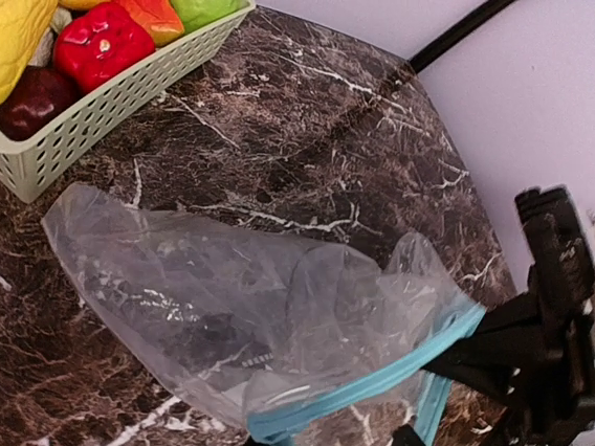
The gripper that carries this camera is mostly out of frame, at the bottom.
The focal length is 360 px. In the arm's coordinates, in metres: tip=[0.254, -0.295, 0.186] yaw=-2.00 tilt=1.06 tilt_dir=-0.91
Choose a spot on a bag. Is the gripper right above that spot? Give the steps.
Bag: pixel (282, 334)
Spot straight below the gripper: (173, 422)
Offset right in the image ≈ 0.082 m
Offset up in the image ≈ 0.077 m
Image right, in the arm's axes = (cos(yaw), sin(yaw)) = (cos(-2.00), sin(-2.00)) = (-0.416, -0.909)
Image up, in the arm's axes = (-sin(yaw), cos(yaw)) = (0.909, -0.416)
Move = offset right × image right + offset up × image up = 0.082 × (-0.416, -0.909) + 0.077 × (0.909, -0.416) = (0.036, -0.107) m
Goal = tip + move = (0.254, -0.295) + (0.036, -0.107) = (0.290, -0.402) m
Distance to move = √(0.036² + (-0.107)²) = 0.113 m
Lined up (within 0.02 m)? 0.113 ≥ 0.02, so no
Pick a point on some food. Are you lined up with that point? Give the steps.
Food: pixel (105, 41)
Spot straight below the gripper: (173, 422)
Offset right in the image ≈ -0.124 m
Offset up in the image ≈ 0.224 m
Image right, in the arm's axes = (cos(yaw), sin(yaw)) = (cos(-2.00), sin(-2.00)) = (-0.416, -0.909)
Image up, in the arm's axes = (-sin(yaw), cos(yaw)) = (0.909, -0.416)
Move = offset right × image right + offset up × image up = -0.124 × (-0.416, -0.909) + 0.224 × (0.909, -0.416) = (0.255, 0.020) m
Goal = tip + move = (0.254, -0.295) + (0.255, 0.020) = (0.509, -0.275) m
Distance to move = √(0.255² + 0.020²) = 0.256 m
Lined up (within 0.02 m)? 0.256 ≥ 0.02, so no
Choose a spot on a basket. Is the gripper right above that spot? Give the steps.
Basket: pixel (32, 162)
Spot straight below the gripper: (173, 422)
Offset right in the image ≈ -0.129 m
Offset up in the image ≈ 0.127 m
Image right, in the arm's axes = (cos(yaw), sin(yaw)) = (cos(-2.00), sin(-2.00)) = (-0.416, -0.909)
Image up, in the arm's axes = (-sin(yaw), cos(yaw)) = (0.909, -0.416)
Move = offset right × image right + offset up × image up = -0.129 × (-0.416, -0.909) + 0.127 × (0.909, -0.416) = (0.169, 0.064) m
Goal = tip + move = (0.254, -0.295) + (0.169, 0.064) = (0.423, -0.231) m
Distance to move = √(0.169² + 0.064²) = 0.181 m
Lined up (within 0.02 m)? 0.181 ≥ 0.02, so no
